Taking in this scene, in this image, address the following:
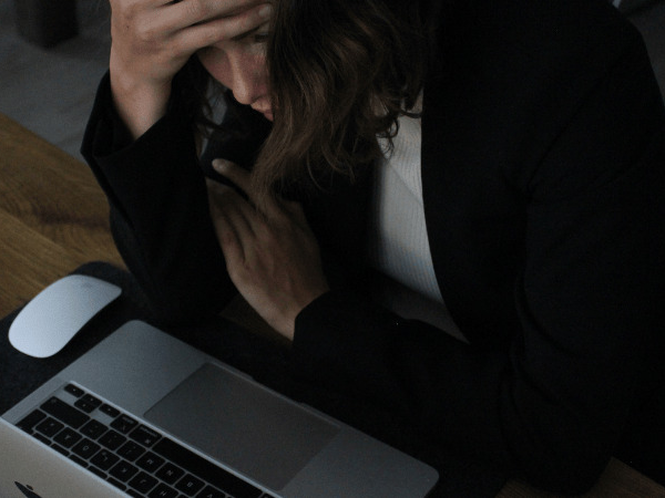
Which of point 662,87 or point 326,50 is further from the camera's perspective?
point 662,87

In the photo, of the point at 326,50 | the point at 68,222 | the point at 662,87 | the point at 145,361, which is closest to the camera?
the point at 326,50

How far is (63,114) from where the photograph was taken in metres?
2.81

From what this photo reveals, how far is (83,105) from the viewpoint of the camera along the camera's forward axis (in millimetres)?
2849

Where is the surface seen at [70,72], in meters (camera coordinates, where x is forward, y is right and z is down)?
(3.05, -0.92, -0.62)

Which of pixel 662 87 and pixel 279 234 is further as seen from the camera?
pixel 662 87

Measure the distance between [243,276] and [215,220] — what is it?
0.32 feet

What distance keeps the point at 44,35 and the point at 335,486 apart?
2.78 m

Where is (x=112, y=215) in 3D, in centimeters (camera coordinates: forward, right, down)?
(100, -25, -4)

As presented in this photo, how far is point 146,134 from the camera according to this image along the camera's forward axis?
0.94m

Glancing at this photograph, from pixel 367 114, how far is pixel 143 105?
0.83ft

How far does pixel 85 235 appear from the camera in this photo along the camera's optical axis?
1080 millimetres

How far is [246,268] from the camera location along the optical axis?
98 centimetres

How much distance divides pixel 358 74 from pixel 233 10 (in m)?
0.12

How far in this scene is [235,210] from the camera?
1.05m

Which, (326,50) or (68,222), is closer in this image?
(326,50)

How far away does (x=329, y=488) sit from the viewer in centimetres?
78

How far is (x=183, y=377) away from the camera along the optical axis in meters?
0.89

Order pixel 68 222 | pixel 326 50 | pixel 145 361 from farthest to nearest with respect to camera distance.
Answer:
pixel 68 222 → pixel 145 361 → pixel 326 50

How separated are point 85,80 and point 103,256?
212cm

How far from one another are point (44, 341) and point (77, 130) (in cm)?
194

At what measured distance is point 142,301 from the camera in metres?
1.00

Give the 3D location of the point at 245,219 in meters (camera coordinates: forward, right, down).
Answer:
(1.04, -0.10, -0.03)
